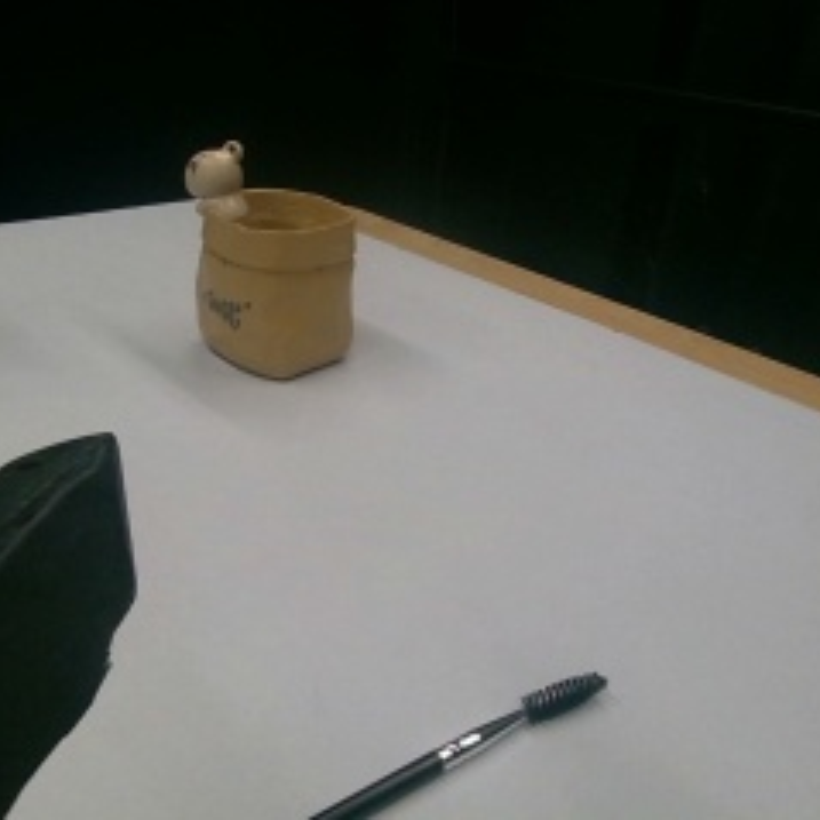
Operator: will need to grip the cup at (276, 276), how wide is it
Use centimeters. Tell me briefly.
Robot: For the cup at (276, 276), the width is 7.7 cm.
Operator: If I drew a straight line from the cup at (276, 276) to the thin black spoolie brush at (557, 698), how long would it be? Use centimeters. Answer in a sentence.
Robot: The actual distance between the cup at (276, 276) and the thin black spoolie brush at (557, 698) is close to 22.6 cm.
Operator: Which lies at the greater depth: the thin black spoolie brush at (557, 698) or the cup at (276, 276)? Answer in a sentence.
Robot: Comparing how far the thin black spoolie brush at (557, 698) and the cup at (276, 276) are from the camera, the farther is the cup.
